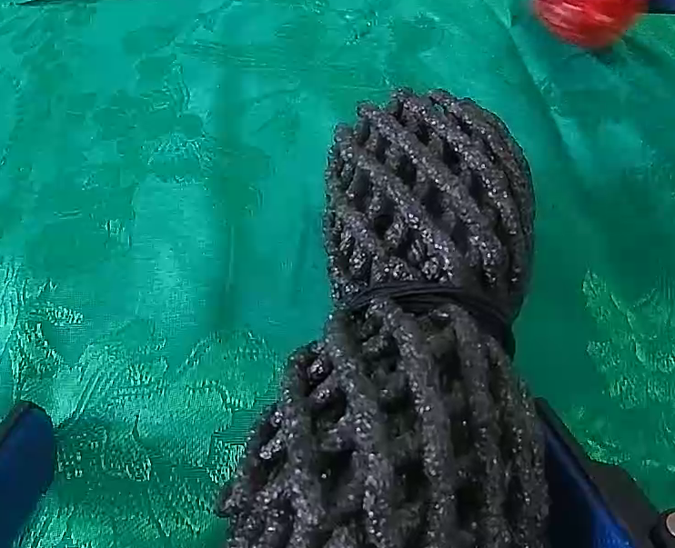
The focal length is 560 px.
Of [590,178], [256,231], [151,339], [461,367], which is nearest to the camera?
[461,367]

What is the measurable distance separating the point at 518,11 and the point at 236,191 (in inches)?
6.33

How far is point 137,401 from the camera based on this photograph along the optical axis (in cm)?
11.1

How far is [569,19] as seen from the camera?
0.617ft

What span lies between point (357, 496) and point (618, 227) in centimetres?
12.1

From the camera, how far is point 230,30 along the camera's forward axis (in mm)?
188

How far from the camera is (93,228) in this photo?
0.14m

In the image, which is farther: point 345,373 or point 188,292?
point 188,292

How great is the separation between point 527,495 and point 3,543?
0.292 feet

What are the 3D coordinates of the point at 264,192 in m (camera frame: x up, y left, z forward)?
(0.022, 0.019, 0.147)

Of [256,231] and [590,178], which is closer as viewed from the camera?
[256,231]

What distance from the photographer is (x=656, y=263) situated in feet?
0.48

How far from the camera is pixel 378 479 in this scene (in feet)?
0.24

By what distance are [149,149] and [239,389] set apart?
3.10 inches

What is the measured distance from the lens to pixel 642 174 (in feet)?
0.55

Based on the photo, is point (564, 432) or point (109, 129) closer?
point (564, 432)

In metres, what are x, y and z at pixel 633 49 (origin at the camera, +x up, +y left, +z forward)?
(0.102, -0.139, 0.218)

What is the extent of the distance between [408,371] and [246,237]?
6.7 centimetres

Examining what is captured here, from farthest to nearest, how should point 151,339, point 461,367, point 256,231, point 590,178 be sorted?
point 590,178 → point 256,231 → point 151,339 → point 461,367

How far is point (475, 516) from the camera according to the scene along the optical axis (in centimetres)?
7.4

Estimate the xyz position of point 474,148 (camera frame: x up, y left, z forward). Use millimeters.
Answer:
(26, -29, 113)

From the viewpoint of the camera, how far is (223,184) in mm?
147

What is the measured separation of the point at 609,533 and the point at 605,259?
3.54 inches
